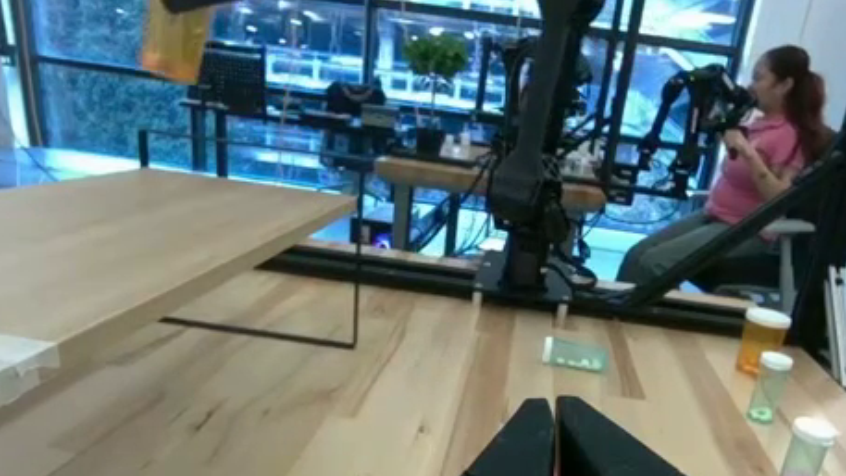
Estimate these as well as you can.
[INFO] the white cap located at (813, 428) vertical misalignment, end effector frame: down by 153 millimetres
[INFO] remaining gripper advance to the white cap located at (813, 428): 262 millimetres
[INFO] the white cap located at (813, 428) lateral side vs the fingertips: right
